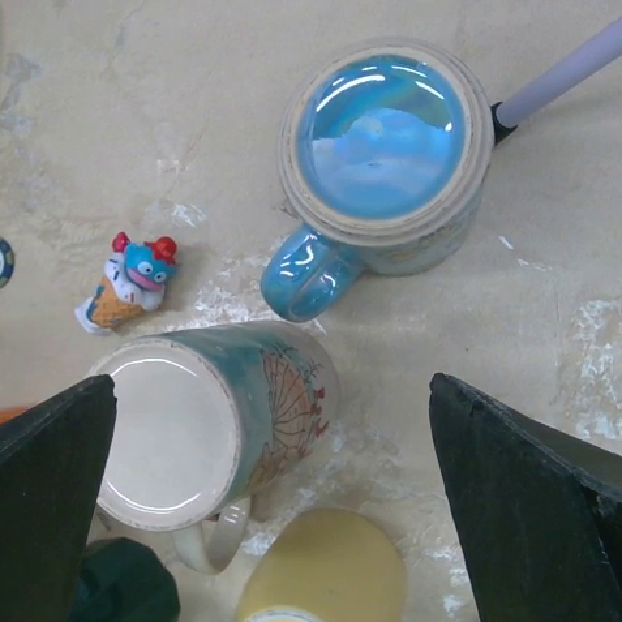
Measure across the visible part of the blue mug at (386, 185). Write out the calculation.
Physical span ≈ 7.7 cm
Edges: (281, 171), (480, 198)
Span in pixels = sqrt((480 - 281)^2 + (198 - 171)^2) = 201 px
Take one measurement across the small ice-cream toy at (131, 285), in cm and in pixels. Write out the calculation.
Physical span ≈ 3.9 cm
Edges: (103, 270), (161, 302)
Span in pixels = sqrt((161 - 103)^2 + (302 - 270)^2) = 66 px
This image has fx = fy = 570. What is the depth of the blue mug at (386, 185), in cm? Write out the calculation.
Depth = focal length * physical span / span in pixels = 570 * 7.7 / 201 = 21.8 cm
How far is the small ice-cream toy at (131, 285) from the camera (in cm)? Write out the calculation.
Depth = focal length * physical span / span in pixels = 570 * 3.9 / 66 = 33.7 cm
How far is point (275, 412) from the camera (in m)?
0.235
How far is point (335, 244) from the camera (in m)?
0.233
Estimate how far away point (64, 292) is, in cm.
39.1
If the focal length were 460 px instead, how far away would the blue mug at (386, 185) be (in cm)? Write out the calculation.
Depth = focal length * physical span / span in pixels = 460 * 7.7 / 201 = 17.6 cm
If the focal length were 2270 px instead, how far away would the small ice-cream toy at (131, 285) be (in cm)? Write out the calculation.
Depth = focal length * physical span / span in pixels = 2270 * 3.9 / 66 = 134.1 cm
